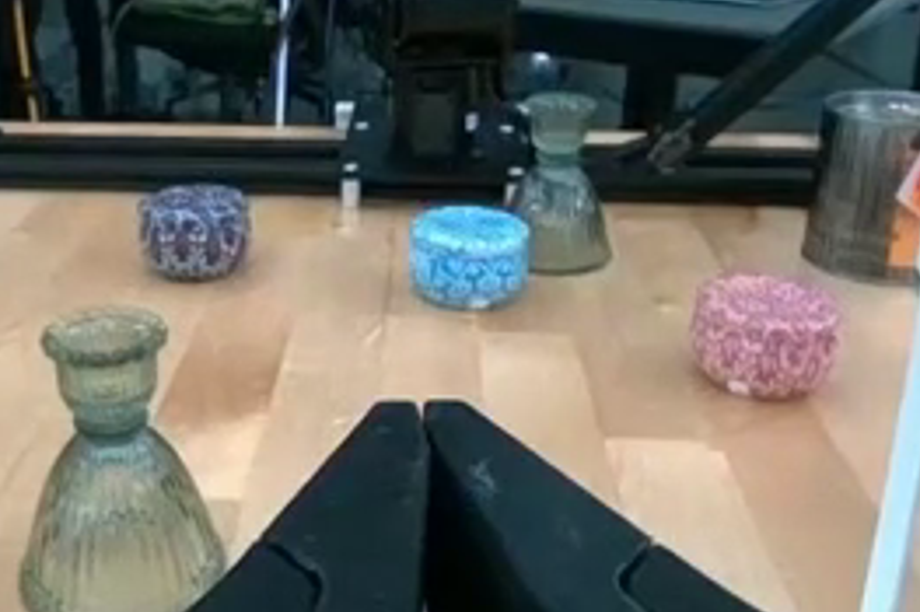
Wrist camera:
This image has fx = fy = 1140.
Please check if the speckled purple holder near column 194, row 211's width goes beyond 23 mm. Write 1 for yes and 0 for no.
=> 1
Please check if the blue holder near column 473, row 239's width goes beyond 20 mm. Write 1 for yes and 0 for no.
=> 1
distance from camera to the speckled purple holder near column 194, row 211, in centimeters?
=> 63.1 cm.
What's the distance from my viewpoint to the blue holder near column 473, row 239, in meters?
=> 0.591 m.
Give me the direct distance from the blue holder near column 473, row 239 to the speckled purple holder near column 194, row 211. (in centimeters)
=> 15.6 cm.
